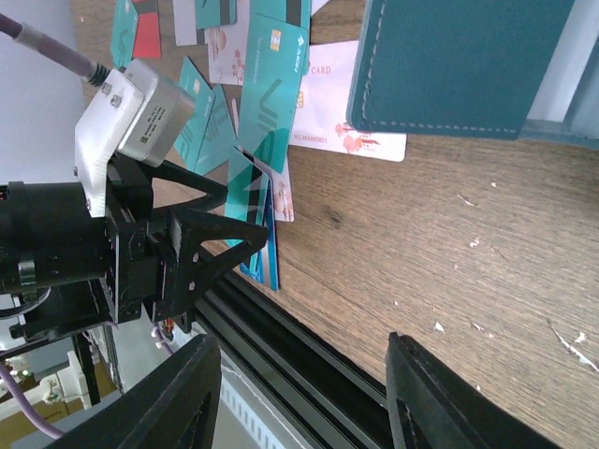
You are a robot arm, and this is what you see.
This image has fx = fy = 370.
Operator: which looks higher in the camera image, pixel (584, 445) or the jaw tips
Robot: the jaw tips
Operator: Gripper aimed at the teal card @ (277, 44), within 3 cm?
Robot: no
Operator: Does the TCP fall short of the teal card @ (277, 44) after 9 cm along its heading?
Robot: yes
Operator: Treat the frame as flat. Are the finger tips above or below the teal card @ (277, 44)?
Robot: below
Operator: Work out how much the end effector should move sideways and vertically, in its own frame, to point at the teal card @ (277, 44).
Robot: 1.6 cm left / 7.7 cm up
